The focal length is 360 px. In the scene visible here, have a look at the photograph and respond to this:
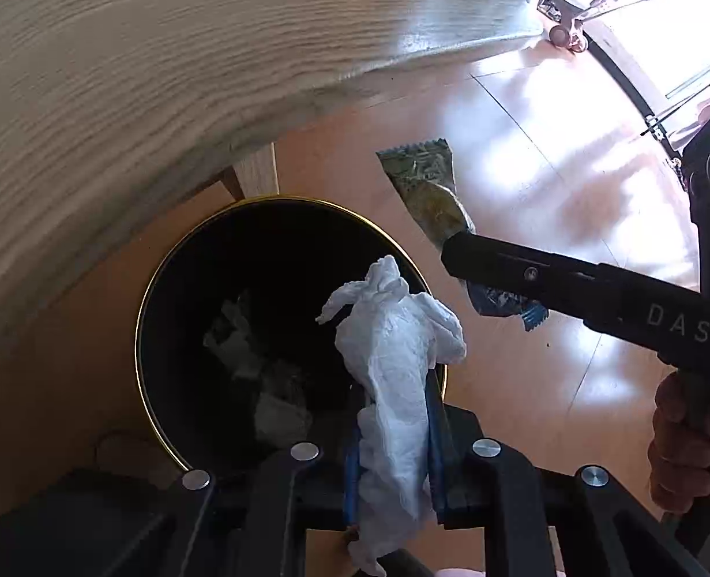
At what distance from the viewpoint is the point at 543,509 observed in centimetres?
5.1

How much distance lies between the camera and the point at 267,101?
0.072 meters

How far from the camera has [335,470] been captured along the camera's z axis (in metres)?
0.074

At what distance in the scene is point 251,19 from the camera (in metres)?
0.079

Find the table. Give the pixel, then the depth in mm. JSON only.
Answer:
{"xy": [130, 66], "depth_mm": 61}

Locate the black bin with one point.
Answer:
[150,291]

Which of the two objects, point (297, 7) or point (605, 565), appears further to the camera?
point (297, 7)

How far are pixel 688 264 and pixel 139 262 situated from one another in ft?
8.531

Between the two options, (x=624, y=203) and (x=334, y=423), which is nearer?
(x=334, y=423)

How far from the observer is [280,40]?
0.261 feet

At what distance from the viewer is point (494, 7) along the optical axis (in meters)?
0.159

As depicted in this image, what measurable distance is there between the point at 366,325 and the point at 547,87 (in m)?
1.695

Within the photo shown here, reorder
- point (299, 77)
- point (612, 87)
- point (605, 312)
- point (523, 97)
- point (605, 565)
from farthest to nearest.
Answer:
point (612, 87) → point (523, 97) → point (605, 312) → point (299, 77) → point (605, 565)

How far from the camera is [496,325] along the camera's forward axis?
678 millimetres

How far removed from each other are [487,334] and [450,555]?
435 millimetres

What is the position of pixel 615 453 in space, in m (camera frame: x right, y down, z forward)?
(0.707, 0.458, 0.705)

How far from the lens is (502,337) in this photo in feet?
2.203

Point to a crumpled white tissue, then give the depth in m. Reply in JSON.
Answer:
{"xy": [395, 377], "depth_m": 0.099}

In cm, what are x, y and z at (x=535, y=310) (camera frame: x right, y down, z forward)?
(7.0, 0.9, 12.6)

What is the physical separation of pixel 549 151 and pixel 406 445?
125.7 centimetres
